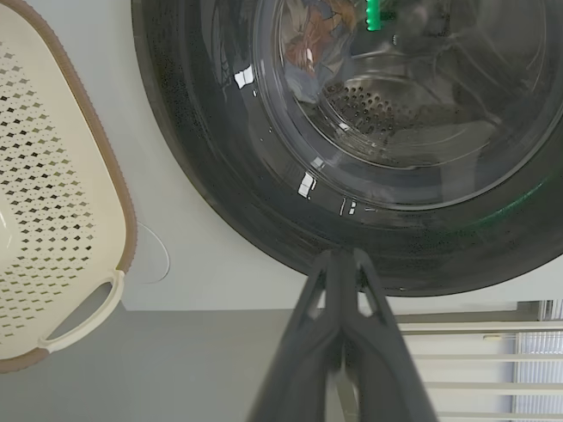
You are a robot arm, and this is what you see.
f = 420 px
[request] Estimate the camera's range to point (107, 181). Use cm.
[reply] Looks like 48.0cm.
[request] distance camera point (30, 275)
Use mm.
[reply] 483mm, roughly.
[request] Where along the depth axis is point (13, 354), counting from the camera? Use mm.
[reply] Somewhere near 377mm.
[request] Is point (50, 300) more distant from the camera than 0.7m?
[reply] no
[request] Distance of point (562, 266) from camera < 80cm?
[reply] yes
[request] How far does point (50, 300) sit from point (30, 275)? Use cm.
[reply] It's about 5.7cm.
